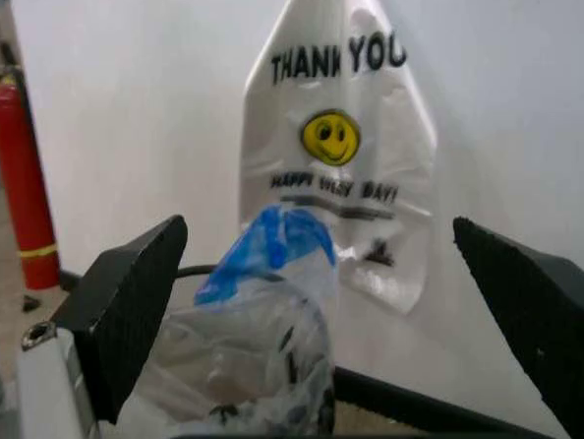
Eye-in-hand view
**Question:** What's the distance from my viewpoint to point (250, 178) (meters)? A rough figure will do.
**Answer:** 0.51 m

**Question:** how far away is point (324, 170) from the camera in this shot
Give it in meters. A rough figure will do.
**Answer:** 0.51 m

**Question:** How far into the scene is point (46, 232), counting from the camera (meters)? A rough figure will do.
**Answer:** 0.89 m

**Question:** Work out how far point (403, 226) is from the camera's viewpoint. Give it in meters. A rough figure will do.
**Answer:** 0.44 m

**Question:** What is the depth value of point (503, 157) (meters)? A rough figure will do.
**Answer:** 0.42 m

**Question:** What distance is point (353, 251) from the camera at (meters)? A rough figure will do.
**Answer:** 0.50 m

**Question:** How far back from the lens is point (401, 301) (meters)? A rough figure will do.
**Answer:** 0.44 m

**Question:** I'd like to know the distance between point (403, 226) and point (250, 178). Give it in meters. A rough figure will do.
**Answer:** 0.24 m

